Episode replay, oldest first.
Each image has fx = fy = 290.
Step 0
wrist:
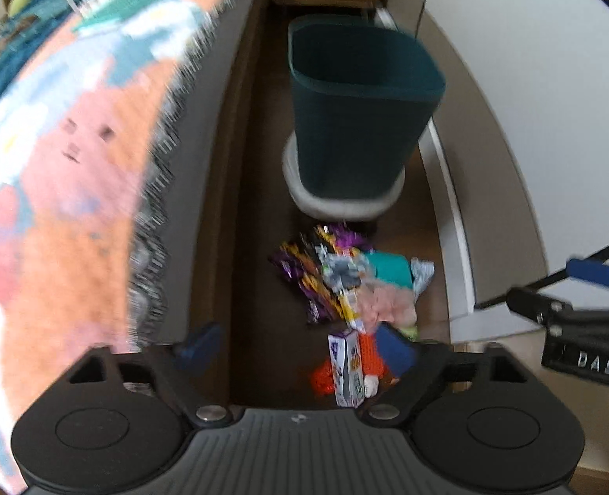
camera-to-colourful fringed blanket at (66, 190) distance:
22 cm
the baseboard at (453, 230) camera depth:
63 cm
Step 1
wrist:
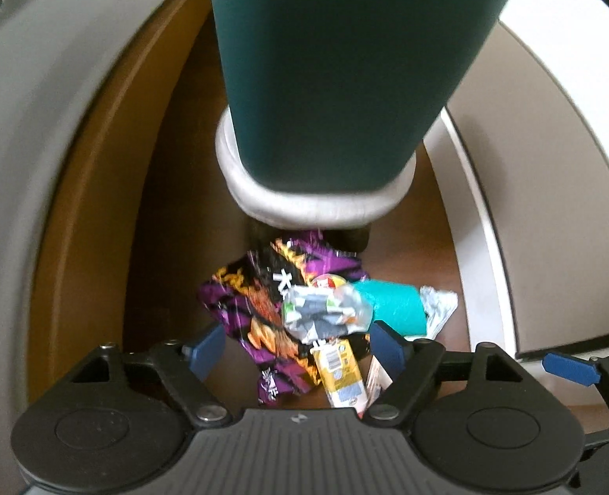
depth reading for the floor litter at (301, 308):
35 cm
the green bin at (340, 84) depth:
18 cm
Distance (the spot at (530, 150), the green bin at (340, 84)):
30 cm
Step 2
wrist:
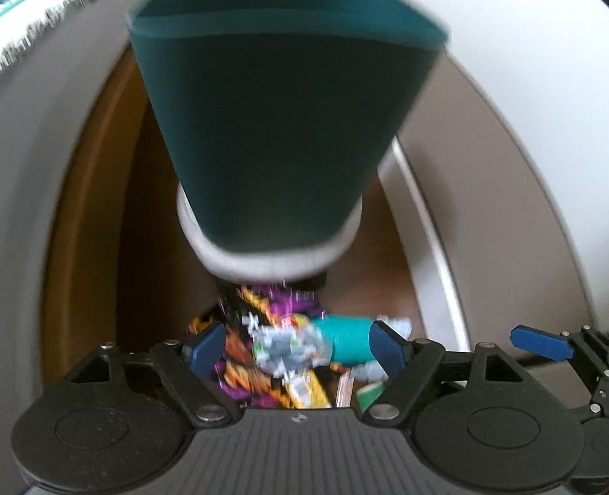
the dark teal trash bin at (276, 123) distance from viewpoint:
17 cm
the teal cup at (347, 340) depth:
41 cm
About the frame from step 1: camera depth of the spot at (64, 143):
18 cm
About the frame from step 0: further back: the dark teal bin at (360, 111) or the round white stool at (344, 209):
the round white stool
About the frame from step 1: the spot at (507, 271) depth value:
35 cm
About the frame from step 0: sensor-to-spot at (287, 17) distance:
108 cm
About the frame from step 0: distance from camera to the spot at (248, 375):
58 cm
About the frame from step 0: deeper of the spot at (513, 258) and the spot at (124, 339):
the spot at (513, 258)
